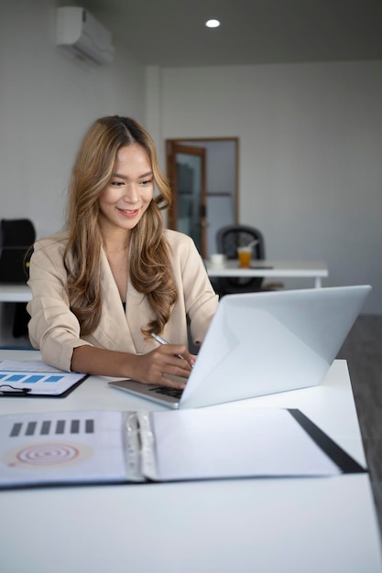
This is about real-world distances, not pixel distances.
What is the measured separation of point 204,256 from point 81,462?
23.0 feet

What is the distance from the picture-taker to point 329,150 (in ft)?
23.3

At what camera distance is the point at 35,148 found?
459cm

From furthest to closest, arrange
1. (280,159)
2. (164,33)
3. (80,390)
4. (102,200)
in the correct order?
(280,159) → (164,33) → (102,200) → (80,390)

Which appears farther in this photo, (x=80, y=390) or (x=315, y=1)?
(x=315, y=1)

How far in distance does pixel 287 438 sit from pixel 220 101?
6.79 metres

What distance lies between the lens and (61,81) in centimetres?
497

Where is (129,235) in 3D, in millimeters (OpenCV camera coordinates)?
(-163, -135, 1700)

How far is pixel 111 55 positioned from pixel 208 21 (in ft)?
2.94

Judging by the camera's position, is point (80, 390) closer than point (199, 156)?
Yes

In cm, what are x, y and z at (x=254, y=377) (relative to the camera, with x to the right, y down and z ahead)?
(10, 14, 102)

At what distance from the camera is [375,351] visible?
195 inches

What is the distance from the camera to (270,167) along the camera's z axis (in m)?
7.23

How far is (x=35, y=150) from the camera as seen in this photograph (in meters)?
4.59

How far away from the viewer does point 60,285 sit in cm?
154

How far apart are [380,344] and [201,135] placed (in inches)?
130

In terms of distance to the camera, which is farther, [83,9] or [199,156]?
[199,156]

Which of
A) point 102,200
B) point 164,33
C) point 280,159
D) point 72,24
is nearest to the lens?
point 102,200

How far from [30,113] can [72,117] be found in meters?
0.74

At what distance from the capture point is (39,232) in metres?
4.74

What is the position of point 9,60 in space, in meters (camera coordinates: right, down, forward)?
(-1.18, -1.47, 4.17)

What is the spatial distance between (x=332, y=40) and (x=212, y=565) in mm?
6353

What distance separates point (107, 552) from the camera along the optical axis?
1.90 feet
